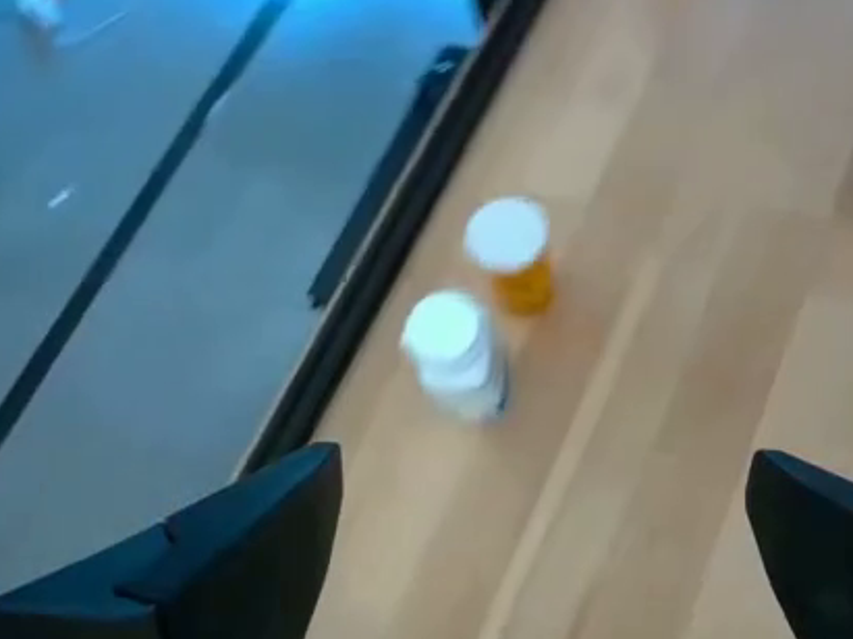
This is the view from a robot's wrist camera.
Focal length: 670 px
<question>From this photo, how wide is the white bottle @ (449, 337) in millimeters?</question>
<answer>46 mm</answer>
